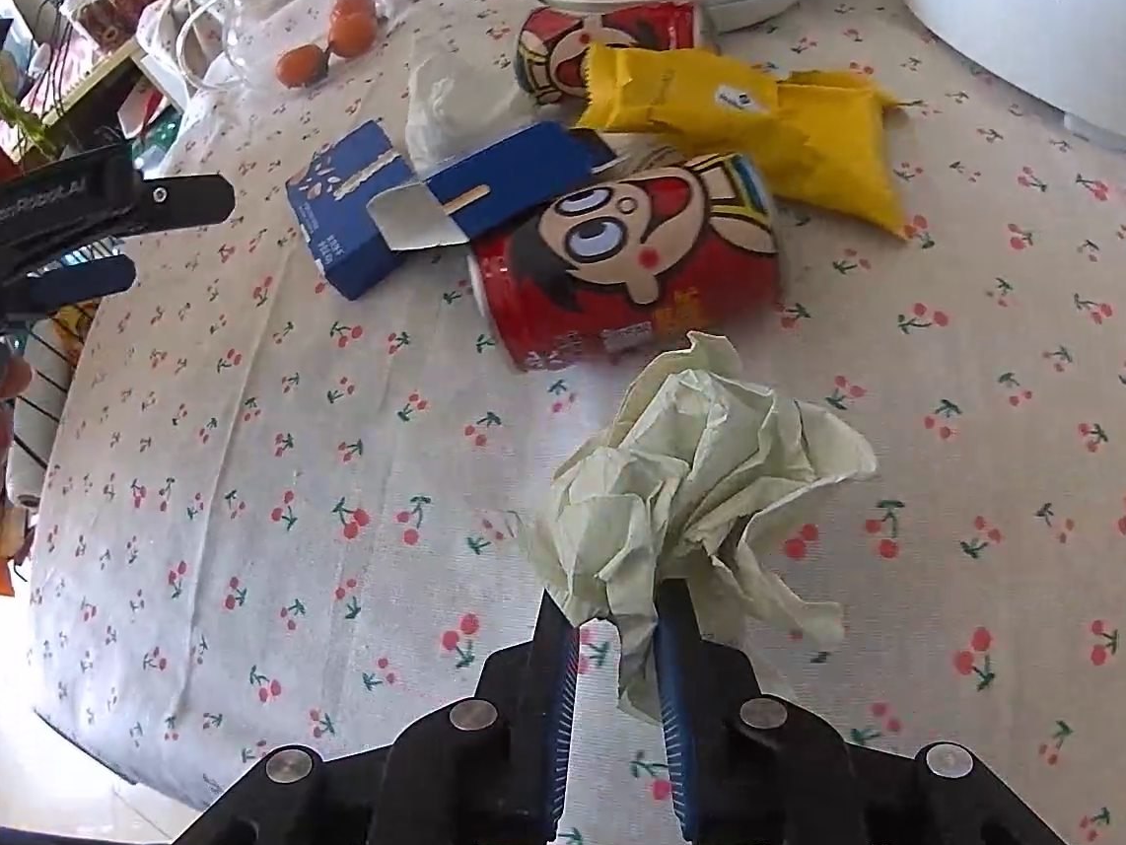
1. To turn away from the yellow wrapper, should the wrist camera pan right or left?
left
2. The arm nudges the white tissue directly toward the yellow wrapper. In which image direction does the white tissue move, right or left?
right
